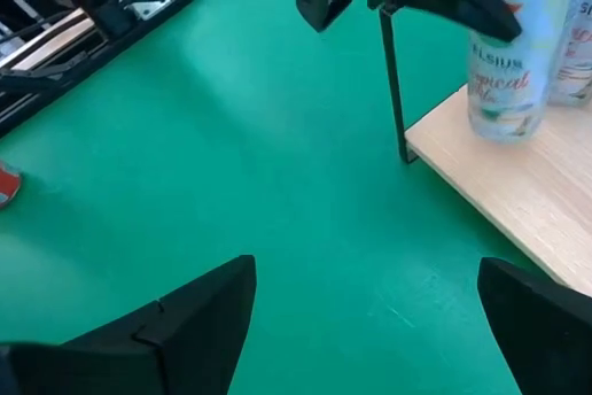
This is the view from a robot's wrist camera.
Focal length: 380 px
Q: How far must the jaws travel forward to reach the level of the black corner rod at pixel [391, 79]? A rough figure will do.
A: About 21 cm along the axis.
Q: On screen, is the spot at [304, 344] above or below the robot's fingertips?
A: In the camera image, the spot at [304, 344] is below the robot's fingertips.
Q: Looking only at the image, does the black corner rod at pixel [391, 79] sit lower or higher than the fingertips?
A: The black corner rod at pixel [391, 79] is higher in the image.
